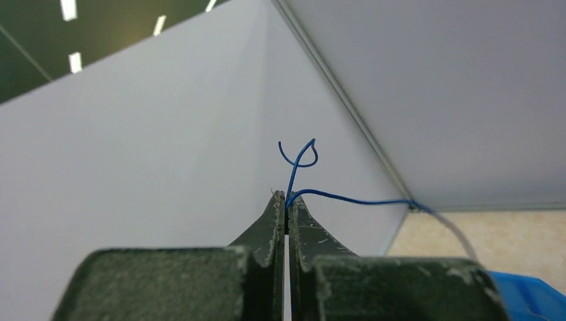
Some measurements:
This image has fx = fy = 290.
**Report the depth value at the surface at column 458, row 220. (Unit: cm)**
90.3 centimetres.

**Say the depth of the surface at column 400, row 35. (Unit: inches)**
30.6 inches.

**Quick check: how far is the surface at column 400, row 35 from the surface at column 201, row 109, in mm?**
566 millimetres.

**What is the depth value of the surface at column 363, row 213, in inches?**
39.0 inches.

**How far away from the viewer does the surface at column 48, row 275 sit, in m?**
0.529 metres.

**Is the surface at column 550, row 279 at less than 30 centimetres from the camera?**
No.

